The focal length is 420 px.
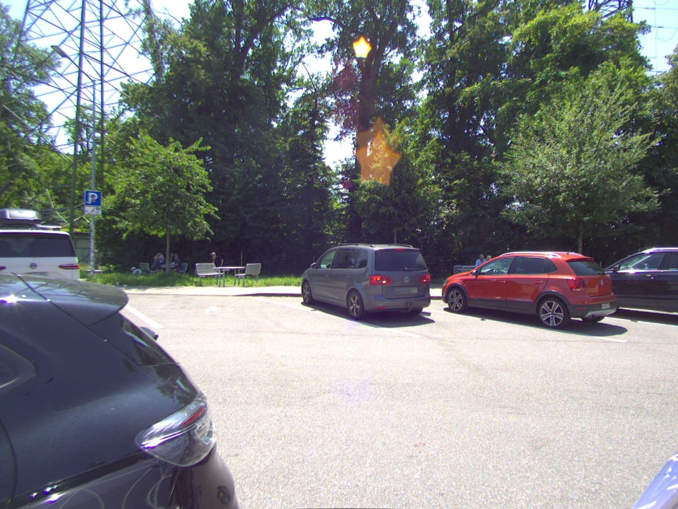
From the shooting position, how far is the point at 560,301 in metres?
8.13

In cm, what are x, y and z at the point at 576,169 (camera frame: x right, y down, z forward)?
(879, -304, 1541)

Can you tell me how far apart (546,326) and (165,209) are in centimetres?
1558

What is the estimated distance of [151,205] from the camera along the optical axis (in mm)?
17065

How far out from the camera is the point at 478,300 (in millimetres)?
9734

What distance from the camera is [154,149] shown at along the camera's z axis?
17651 millimetres

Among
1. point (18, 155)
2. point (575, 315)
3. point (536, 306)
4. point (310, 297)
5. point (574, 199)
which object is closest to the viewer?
point (575, 315)

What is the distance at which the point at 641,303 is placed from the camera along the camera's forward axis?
942cm

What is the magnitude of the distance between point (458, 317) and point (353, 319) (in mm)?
2388

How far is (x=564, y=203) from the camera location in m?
17.2

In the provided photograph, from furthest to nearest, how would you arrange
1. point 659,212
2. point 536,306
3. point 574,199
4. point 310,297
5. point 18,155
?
1. point 18,155
2. point 659,212
3. point 574,199
4. point 310,297
5. point 536,306

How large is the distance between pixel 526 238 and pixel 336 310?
673 inches

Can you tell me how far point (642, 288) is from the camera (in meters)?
9.38

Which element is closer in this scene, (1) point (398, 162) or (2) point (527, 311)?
(2) point (527, 311)

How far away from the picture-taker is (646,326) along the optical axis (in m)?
8.17

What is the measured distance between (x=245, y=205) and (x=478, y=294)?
2077 centimetres

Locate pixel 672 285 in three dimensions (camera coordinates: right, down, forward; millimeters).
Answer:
(7177, 648, 8916)

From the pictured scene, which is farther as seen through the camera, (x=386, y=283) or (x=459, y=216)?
(x=459, y=216)

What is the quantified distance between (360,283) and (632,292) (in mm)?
6257

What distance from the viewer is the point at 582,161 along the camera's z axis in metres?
17.6

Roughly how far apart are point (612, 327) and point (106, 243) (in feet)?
106

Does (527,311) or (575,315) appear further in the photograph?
(527,311)

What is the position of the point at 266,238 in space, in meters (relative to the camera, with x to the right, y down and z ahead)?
(-4.70, -1.00, 27.43)
